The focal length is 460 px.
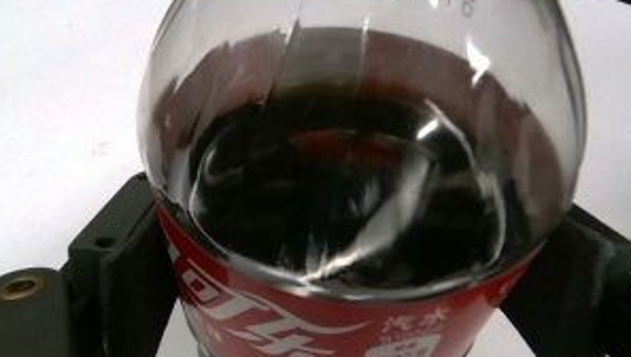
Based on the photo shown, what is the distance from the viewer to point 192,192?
0.074m

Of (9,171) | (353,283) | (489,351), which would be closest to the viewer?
(353,283)

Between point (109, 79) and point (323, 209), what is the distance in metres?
0.242

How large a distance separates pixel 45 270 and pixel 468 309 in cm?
6.7

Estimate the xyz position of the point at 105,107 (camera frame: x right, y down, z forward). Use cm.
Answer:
(-11.8, -4.0, 25.3)

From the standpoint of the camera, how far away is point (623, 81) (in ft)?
1.048

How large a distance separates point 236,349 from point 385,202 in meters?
0.036

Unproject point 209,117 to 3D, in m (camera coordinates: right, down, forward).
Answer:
(-0.018, -0.010, 0.078)

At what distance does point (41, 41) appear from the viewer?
285 millimetres

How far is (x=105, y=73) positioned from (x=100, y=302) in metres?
0.233

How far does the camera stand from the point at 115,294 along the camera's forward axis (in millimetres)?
73

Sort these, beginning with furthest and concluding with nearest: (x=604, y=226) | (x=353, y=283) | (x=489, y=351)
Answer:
(x=489, y=351), (x=604, y=226), (x=353, y=283)

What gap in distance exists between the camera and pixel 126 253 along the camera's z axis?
0.243 feet

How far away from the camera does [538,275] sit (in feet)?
0.298

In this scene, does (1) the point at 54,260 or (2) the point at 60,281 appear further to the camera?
(1) the point at 54,260

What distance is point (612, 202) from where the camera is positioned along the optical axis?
9.68 inches

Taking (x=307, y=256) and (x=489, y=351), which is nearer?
(x=307, y=256)

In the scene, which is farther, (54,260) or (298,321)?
(54,260)

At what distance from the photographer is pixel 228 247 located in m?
0.067

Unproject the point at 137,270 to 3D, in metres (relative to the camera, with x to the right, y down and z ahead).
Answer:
(-0.031, 0.016, 0.077)

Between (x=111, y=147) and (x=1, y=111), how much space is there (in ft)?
0.225

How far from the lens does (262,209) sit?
0.071 meters
